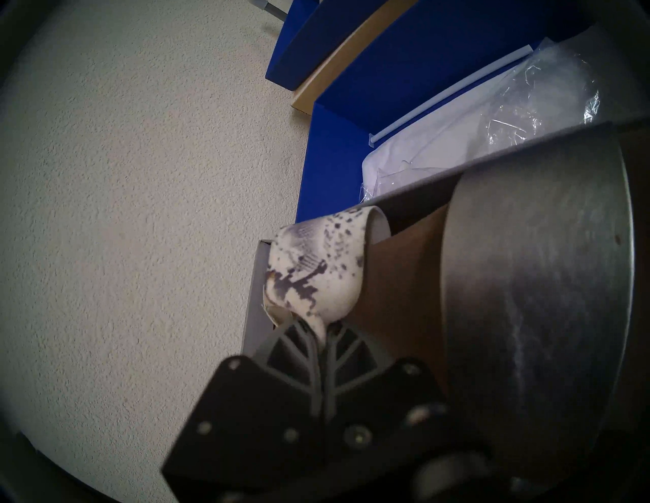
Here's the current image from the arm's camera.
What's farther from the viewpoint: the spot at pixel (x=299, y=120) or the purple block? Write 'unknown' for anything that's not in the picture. unknown
Give the depth of the spot at pixel (x=217, y=151) relative to the camera. 27.5 cm
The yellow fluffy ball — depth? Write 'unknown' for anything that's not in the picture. unknown
Tell me: the spot at pixel (x=175, y=312) or the snake-print strap, which is nearer the camera? Write 'unknown' for anything that's not in the picture. the snake-print strap
